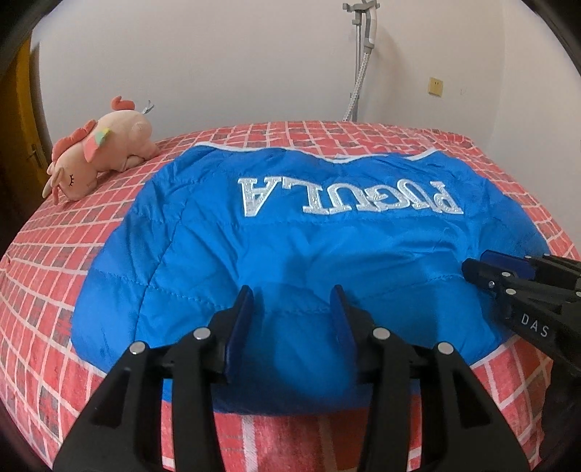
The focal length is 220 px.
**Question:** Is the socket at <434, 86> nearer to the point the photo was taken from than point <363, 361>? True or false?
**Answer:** false

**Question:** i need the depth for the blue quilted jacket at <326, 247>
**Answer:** 0.149 metres

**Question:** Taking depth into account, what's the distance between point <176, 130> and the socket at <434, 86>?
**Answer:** 1.278 metres

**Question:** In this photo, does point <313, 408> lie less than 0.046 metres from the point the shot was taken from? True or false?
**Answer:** false

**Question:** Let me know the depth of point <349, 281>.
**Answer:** 0.132 metres

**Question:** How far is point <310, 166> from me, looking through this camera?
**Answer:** 0.222 metres

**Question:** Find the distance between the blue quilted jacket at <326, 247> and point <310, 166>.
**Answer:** 0.109 metres

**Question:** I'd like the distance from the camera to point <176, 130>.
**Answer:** 0.864 metres

